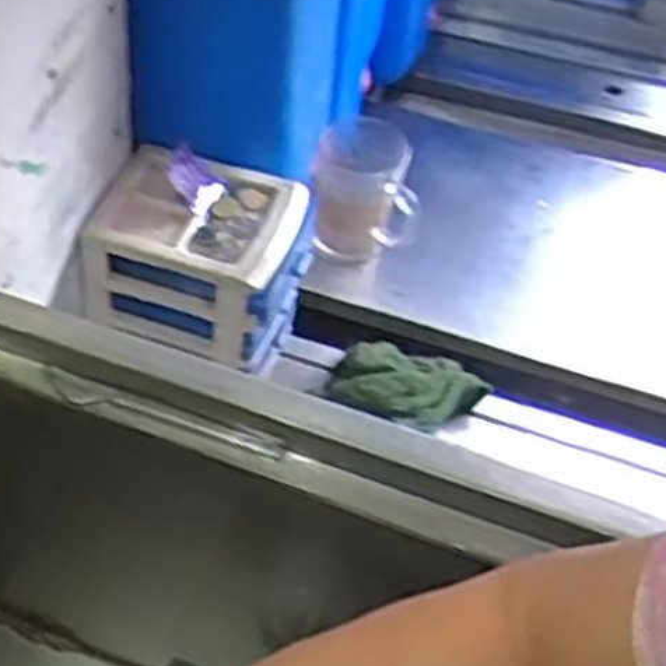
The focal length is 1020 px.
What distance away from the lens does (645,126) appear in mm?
1360

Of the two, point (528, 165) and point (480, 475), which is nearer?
point (480, 475)

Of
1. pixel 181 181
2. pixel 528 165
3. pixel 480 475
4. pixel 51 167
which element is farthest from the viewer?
pixel 528 165

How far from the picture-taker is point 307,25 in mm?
910

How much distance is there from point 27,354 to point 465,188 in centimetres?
62.0

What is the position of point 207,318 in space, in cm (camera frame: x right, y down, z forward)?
(-10.8, -1.2, 87.6)

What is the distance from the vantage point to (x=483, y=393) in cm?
96.2

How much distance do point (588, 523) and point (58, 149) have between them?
449 mm

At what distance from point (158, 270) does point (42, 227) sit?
12.4cm

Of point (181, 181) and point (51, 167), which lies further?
point (181, 181)

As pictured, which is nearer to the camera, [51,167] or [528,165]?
[51,167]

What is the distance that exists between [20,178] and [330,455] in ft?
0.965

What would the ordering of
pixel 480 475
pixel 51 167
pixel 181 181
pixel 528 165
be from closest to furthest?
1. pixel 480 475
2. pixel 51 167
3. pixel 181 181
4. pixel 528 165

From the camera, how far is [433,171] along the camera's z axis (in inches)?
45.62

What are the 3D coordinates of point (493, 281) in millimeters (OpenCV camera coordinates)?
(161, -52, 1114)

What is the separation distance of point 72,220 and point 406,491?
37.5 centimetres

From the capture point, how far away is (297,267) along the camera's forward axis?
2.901 feet

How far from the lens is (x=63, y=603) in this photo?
36.80 inches

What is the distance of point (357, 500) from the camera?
62.7 cm

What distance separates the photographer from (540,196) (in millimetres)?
1195

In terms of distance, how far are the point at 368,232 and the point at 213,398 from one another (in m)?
0.438

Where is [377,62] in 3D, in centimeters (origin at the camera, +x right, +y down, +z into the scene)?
(4.7, -32.1, 125.6)

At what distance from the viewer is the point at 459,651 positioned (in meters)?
0.415
